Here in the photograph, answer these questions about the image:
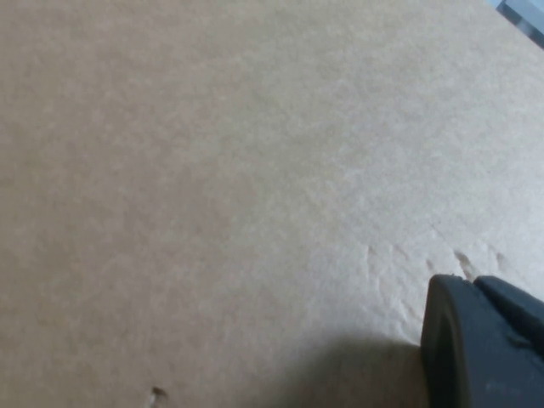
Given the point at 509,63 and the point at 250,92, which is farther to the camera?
the point at 509,63

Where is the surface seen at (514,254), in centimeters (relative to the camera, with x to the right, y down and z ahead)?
(7.7, 1.4, 16.2)

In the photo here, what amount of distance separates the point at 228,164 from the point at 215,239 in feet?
0.090

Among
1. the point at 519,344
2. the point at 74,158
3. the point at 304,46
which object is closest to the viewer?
the point at 519,344

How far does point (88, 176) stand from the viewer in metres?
0.132

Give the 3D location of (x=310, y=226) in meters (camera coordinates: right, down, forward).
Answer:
(0.012, 0.004, 0.145)

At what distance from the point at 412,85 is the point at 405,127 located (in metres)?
0.027

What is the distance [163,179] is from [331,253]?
50mm

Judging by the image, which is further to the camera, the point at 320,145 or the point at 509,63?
the point at 509,63

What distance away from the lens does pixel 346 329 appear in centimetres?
12.7

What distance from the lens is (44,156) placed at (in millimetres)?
132

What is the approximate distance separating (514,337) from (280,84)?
117mm

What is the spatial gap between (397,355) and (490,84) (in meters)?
0.144

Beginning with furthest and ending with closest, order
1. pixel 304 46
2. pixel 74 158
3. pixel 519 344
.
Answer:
pixel 304 46, pixel 74 158, pixel 519 344

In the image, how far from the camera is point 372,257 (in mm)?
143

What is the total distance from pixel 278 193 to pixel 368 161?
3.7 cm

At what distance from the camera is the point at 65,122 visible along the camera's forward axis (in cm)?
14.1

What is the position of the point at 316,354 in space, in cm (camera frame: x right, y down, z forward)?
(1.2, 3.4, 12.1)

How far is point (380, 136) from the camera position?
177 millimetres

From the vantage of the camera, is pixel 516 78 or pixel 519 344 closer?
pixel 519 344

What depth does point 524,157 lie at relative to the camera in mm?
196

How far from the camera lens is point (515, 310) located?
97 millimetres

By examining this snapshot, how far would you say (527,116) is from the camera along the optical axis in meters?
0.215
